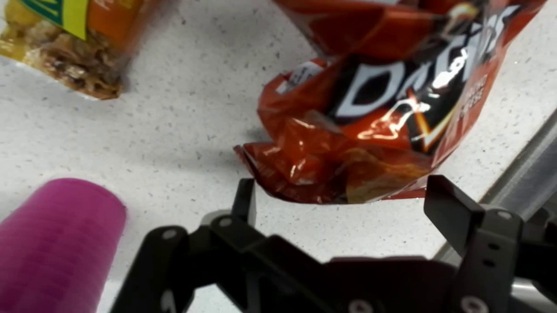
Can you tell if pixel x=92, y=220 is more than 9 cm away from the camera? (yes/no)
yes
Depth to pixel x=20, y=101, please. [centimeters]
16.9
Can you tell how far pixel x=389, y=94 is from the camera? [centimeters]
10.2
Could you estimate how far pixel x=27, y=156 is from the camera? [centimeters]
19.0
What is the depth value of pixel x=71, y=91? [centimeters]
16.5
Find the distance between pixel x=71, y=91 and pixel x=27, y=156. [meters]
0.060
